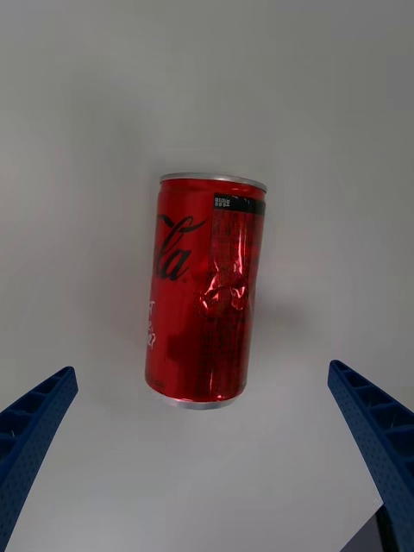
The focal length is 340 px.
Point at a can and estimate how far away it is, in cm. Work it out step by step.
Position in the image: (207, 246)
Endpoints: (194, 409), (213, 174)
Size in pixels = √((213 - 194)² + (409 - 174)²) = 236 px
True size ≈ 10.1 cm
Depth = focal length · true size / size in pixels = 340 · 10.1 / 236 = 14.6 cm
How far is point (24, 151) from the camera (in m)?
0.19
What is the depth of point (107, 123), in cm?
18.4
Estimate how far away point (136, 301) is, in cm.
19.6
